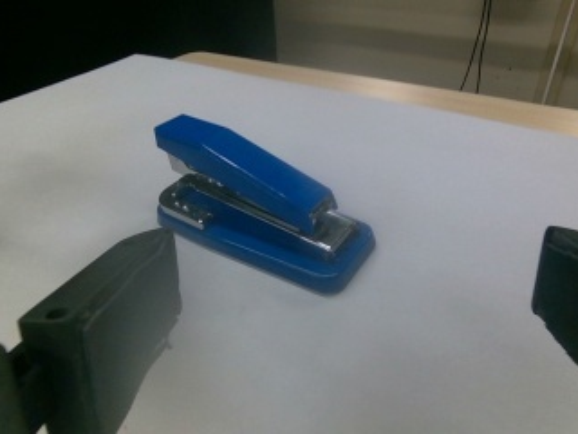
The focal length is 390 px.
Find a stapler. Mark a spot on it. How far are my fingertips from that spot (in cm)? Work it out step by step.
Where the fingertips would meet: at (351, 239), depth: about 11.2 cm
Stapler: at (246, 205), depth: about 21.6 cm
Ahead = object depth - fingertip depth = 21.6 - 11.2 = 10.4 cm
Right of the fingertips: about -5.0 cm
Down from the fingertips: about -1.3 cm
Distance = sqrt(ahead^2 + right^2 + down^2) = sqrt(10.4^2 + (-5.0)^2 + (-1.3)^2) = 11.6 cm
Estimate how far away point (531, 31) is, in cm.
119.3
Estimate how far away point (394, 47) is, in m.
1.401
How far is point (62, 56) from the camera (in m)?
0.745
